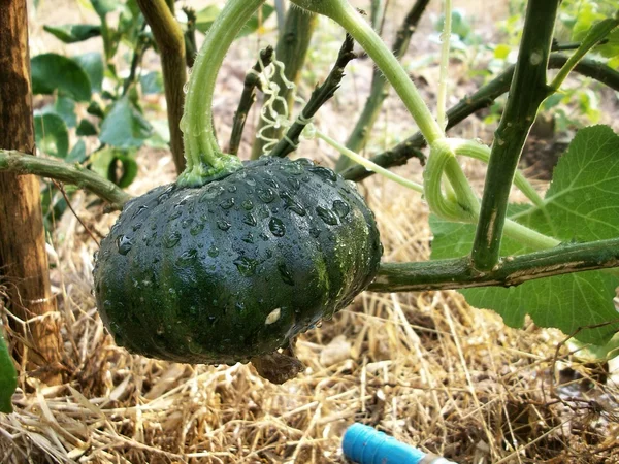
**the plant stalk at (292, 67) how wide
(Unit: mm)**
About 18mm.

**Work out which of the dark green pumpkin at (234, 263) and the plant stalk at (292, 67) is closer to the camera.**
The dark green pumpkin is closest.

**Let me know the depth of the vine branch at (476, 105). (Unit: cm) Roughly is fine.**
Around 66cm.

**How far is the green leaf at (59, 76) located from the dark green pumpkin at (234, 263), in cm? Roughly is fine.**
~37cm

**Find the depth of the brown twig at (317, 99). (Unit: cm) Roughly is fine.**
Looks like 60cm.

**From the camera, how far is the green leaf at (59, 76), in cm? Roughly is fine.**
That's 80cm.

